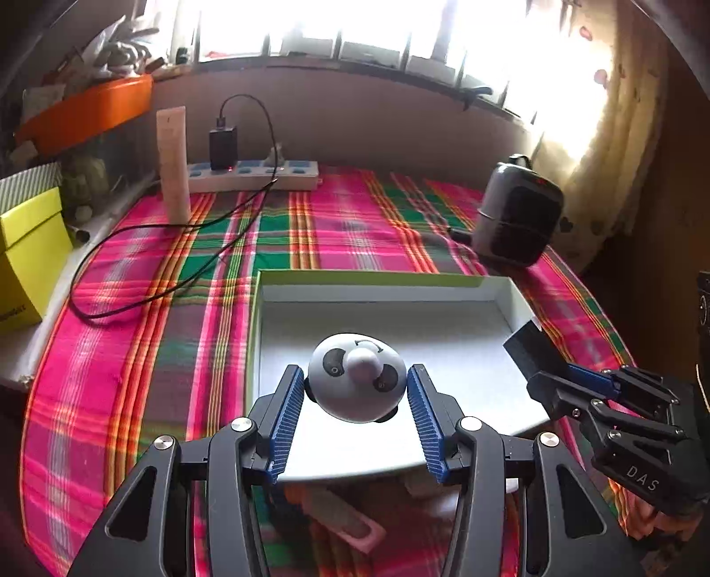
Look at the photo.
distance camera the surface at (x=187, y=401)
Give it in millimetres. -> 151
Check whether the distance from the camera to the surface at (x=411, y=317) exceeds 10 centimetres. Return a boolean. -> true
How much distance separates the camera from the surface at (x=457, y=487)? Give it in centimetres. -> 12.2
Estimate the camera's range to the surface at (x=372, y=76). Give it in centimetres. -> 40.1
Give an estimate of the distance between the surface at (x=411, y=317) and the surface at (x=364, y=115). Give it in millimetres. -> 444
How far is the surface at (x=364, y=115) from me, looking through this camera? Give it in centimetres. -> 45.4
